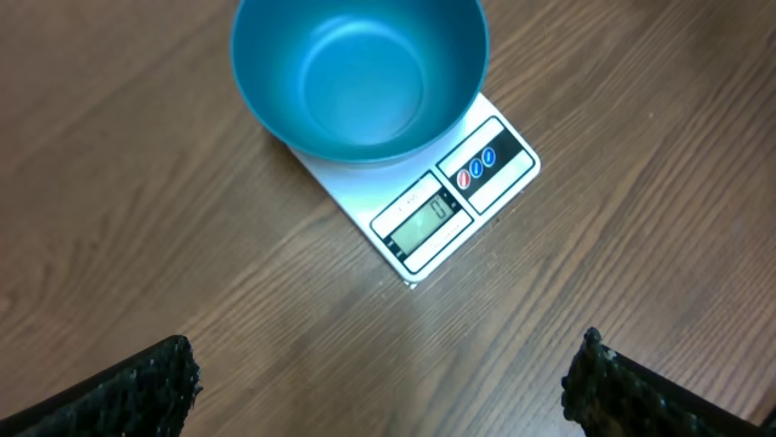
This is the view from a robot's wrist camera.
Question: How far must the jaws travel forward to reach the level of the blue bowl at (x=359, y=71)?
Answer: 265 mm.

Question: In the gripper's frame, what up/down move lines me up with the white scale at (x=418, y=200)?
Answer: Down 54 mm.

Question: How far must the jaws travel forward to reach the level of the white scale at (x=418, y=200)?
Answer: 221 mm.

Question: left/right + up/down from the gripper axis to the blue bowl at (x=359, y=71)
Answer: Left 24 mm, up 40 mm.

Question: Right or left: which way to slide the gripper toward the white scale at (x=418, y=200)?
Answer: Right.

